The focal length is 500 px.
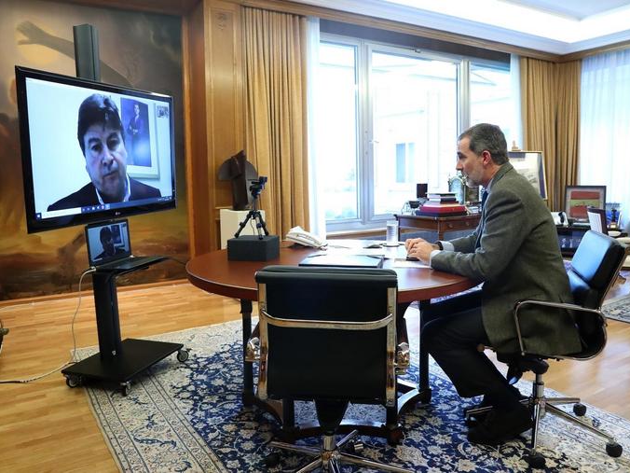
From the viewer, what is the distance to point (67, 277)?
4.34 meters

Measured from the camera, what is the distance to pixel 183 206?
4.84m

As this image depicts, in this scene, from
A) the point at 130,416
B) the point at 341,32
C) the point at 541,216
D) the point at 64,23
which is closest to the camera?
the point at 541,216

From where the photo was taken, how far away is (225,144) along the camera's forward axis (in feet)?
14.8

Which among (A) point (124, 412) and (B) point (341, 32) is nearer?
(A) point (124, 412)

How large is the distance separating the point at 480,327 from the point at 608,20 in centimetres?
569

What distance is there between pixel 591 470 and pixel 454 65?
5424 millimetres

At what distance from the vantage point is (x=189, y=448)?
6.59 ft

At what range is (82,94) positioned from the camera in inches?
94.1

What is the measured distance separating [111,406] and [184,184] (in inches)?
111

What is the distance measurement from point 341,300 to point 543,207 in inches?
39.5

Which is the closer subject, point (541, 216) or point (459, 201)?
point (541, 216)

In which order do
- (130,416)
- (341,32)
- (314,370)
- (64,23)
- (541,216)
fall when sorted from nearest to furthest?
(314,370)
(541,216)
(130,416)
(64,23)
(341,32)

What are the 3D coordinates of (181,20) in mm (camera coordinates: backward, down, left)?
(-4684, -2000, 1243)

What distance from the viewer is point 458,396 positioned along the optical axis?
2.45 m

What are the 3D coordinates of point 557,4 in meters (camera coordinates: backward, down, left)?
(-5.50, -2.53, -2.65)

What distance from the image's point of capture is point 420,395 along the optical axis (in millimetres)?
2328

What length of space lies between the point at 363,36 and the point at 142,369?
4179 millimetres

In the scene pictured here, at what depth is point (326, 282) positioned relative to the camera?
1336 millimetres

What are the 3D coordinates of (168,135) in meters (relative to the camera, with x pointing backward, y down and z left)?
(-2.95, -0.59, 0.86)

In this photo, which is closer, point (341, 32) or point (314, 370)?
point (314, 370)

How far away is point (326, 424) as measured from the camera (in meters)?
1.59

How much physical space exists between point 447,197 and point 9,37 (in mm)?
3900
